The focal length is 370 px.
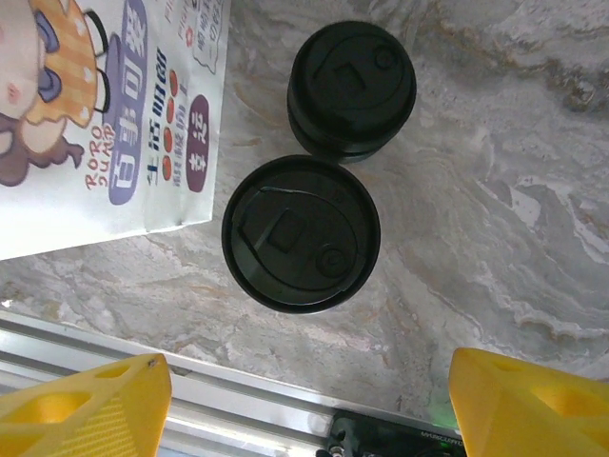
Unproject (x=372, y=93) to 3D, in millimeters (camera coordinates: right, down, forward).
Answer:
(44, -89, 244)

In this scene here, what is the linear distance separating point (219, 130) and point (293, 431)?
0.904 feet

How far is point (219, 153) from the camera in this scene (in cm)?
31.4

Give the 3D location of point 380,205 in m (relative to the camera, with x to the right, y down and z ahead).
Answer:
(0.062, -0.020, 0.313)

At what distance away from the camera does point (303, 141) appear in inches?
11.40

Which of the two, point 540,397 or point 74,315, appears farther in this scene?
point 74,315

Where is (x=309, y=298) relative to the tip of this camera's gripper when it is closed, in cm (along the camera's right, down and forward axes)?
(0.1, 0.1, 10.3)

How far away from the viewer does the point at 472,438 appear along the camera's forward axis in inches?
3.32

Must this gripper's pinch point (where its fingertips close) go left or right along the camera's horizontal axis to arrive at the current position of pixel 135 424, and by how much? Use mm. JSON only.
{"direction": "left", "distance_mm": 37}

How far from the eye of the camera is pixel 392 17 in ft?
0.978

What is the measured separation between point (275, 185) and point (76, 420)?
14.3 cm

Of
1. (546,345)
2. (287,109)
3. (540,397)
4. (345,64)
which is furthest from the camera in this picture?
(546,345)

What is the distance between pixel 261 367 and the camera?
330 mm

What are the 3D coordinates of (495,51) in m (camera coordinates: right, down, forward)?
(0.153, -0.143, 0.297)

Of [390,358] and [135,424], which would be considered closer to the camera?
[135,424]

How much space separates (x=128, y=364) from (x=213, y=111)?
0.800 feet

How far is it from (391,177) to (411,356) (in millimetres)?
156

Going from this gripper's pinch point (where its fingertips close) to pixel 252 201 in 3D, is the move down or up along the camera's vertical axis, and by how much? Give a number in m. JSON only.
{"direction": "up", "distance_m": 0.050}

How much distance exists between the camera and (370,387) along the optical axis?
1.074 feet

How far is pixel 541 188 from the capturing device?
1.002 feet

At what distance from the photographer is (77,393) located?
2.79 inches

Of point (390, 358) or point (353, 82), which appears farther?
point (390, 358)

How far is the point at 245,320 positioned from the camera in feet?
1.071

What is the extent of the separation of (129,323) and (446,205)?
11.63 inches

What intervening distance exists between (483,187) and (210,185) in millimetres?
225

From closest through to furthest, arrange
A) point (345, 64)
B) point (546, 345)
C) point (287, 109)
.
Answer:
point (345, 64), point (287, 109), point (546, 345)

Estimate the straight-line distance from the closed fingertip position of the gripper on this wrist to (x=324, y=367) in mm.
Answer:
251
